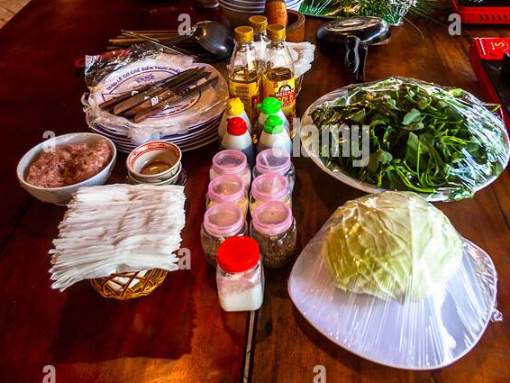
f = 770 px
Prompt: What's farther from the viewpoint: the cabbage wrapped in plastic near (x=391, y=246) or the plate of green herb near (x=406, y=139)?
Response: The plate of green herb is farther.

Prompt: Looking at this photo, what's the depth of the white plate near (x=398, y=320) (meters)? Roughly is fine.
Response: Approximately 0.99 meters.

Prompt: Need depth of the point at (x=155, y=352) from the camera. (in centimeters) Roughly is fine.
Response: Depth: 98 centimeters.

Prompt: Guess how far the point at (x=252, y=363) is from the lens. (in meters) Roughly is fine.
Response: Maybe 0.96 meters.

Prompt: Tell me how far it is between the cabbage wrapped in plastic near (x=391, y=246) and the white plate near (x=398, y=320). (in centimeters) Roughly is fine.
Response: roughly 9 centimeters

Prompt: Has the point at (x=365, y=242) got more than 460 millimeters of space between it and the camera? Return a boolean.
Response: True

